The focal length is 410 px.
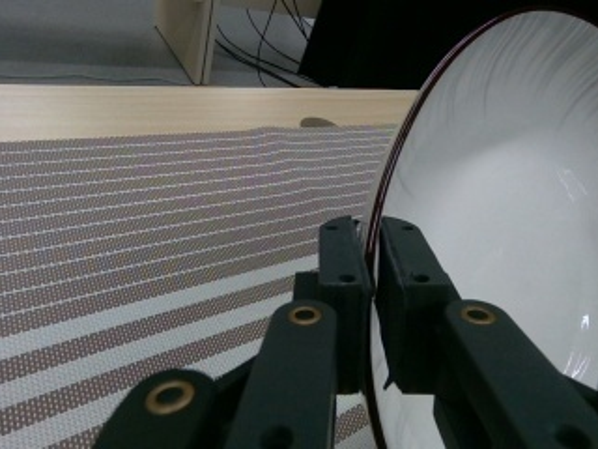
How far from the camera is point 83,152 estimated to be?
30.1 cm

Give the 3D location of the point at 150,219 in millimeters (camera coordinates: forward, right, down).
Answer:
(274, -97, -3)

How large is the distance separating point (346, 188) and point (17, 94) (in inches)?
10.52

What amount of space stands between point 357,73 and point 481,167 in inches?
54.14

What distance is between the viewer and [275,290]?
0.26 meters

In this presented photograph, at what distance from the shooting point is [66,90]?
345mm

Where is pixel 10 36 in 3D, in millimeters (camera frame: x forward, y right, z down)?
(1532, -1032, -675)

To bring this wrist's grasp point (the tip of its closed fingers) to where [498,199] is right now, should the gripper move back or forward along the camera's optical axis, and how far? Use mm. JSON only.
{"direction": "forward", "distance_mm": 53}

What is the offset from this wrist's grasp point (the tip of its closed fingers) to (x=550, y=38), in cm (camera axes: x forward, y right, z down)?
(2.7, 7.1, -7.4)

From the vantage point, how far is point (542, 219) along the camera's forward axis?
171 millimetres

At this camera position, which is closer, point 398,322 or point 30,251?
point 398,322

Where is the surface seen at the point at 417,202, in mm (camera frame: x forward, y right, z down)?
(147, 44, -8)

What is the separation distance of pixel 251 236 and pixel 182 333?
8.8 centimetres

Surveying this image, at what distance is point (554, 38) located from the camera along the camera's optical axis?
13.9 centimetres

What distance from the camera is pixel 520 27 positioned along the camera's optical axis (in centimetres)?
12.7

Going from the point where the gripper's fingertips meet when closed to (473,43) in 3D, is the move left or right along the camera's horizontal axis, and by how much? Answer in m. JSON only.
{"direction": "right", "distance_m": 0.034}

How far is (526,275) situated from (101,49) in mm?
1874

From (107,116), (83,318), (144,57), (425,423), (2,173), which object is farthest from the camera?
(144,57)

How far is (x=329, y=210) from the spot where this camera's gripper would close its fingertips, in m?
0.22

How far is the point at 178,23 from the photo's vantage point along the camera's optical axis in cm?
167.2

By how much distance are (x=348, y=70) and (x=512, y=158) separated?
1390mm

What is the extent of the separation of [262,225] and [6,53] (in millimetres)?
1613

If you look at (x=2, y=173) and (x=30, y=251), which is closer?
(x=30, y=251)

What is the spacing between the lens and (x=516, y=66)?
140 mm

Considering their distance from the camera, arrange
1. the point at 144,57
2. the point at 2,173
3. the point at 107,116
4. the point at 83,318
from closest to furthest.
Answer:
the point at 83,318
the point at 2,173
the point at 107,116
the point at 144,57

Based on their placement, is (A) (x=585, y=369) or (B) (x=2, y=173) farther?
(B) (x=2, y=173)

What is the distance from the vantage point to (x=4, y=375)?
18.9 centimetres
